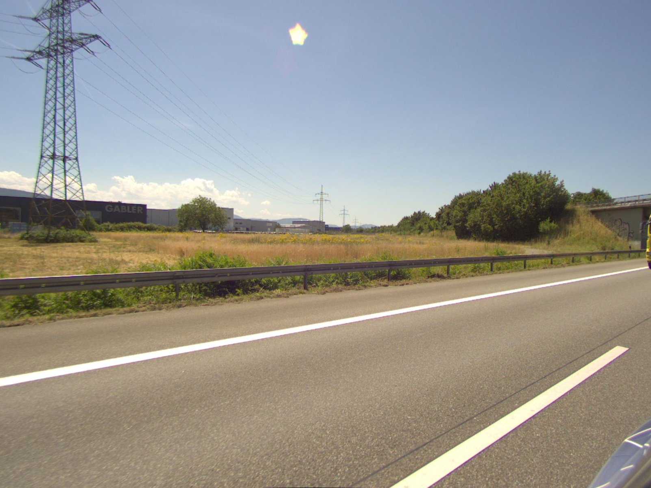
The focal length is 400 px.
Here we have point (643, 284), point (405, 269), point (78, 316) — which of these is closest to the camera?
point (78, 316)

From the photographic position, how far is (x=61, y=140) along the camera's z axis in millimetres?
50370

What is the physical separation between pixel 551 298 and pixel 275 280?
322 inches

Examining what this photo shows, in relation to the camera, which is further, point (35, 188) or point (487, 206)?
point (487, 206)

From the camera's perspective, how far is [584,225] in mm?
62734

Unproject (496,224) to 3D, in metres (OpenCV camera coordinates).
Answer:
(28.04, -3.05, 67.09)

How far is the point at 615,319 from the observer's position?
772cm

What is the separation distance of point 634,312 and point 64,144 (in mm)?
62828

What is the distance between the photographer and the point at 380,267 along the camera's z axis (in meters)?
14.2

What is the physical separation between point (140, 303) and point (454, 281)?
1039cm

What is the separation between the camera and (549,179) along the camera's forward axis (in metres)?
66.2

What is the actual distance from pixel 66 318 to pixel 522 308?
361 inches

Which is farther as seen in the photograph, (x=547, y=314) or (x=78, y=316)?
(x=547, y=314)

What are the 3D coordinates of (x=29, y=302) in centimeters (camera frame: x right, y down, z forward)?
(-707, 134, 944)

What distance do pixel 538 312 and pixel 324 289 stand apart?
537 cm

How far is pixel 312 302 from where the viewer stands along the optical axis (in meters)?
9.37

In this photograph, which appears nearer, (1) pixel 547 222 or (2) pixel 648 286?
(2) pixel 648 286

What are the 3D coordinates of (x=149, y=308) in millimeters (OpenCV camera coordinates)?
(-3701, 1304, 8421)

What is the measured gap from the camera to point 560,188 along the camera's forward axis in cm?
6700

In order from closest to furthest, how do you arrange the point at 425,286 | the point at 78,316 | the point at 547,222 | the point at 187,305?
the point at 78,316
the point at 187,305
the point at 425,286
the point at 547,222

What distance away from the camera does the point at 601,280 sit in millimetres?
14857

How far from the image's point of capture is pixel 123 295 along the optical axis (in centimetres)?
1088

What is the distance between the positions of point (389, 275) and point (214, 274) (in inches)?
354
